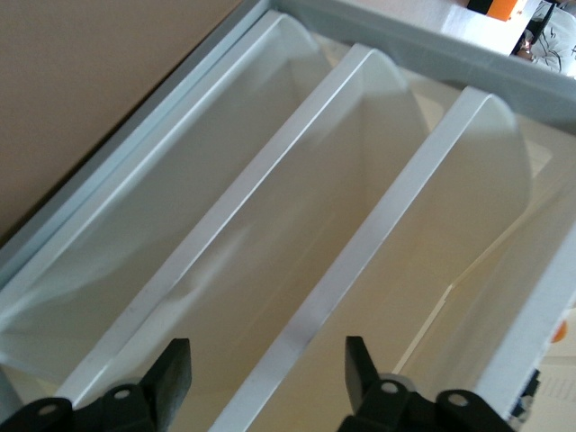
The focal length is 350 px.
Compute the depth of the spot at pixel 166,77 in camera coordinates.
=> I'd say 20.8cm.
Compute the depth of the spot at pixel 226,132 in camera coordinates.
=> I'd say 21.9cm.
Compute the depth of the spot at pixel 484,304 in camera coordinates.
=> I'd say 18.6cm.
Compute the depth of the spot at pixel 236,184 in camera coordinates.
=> I'd say 17.7cm.
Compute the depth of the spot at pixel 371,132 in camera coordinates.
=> I'd say 22.9cm.
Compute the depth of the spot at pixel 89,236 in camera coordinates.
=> I'd say 20.6cm.
